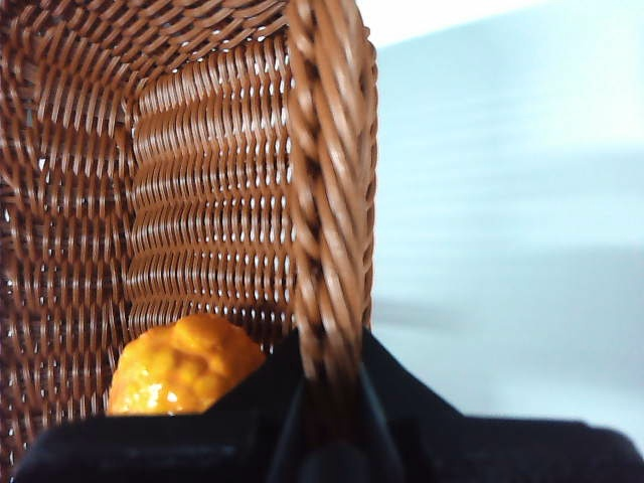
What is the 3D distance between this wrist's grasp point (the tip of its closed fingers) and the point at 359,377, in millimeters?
29

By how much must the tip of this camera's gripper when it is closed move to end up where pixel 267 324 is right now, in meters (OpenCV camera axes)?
(-0.026, 0.004, 0.055)

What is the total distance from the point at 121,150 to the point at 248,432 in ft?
0.696

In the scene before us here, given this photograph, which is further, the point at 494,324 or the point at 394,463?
the point at 494,324

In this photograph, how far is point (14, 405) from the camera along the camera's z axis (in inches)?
7.99

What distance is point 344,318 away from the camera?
0.312ft

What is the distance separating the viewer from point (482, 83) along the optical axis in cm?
29.8

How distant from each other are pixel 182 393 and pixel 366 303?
0.207 feet

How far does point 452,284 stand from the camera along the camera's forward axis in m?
0.272

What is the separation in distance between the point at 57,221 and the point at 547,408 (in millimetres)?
257

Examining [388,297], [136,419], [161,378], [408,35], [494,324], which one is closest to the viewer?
[136,419]

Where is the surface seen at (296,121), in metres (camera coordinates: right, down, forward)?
(-0.007, -0.025, 0.097)

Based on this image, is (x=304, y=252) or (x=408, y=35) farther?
(x=408, y=35)

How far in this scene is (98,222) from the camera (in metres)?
0.227

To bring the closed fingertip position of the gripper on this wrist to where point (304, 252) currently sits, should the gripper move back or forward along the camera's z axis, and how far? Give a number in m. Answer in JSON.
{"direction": "back", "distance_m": 0.026}

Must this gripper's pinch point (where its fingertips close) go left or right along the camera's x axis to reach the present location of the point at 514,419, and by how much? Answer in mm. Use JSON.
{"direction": "right", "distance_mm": 23}

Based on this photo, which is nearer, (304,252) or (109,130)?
(304,252)

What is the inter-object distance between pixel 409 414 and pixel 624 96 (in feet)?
0.819

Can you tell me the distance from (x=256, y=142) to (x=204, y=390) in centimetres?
9.9

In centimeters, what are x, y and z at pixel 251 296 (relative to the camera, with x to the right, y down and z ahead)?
(-3.2, 2.3, 18.3)

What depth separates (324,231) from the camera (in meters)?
0.095

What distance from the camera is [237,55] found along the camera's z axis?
0.194 metres

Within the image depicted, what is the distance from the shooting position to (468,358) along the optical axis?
0.838 feet

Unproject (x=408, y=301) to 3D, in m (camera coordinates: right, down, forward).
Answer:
(0.049, 0.038, 0.284)

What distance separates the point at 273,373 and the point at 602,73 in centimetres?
26.4

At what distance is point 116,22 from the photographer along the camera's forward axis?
197mm

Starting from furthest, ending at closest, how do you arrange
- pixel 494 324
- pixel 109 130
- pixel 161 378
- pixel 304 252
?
pixel 494 324 > pixel 109 130 > pixel 161 378 > pixel 304 252
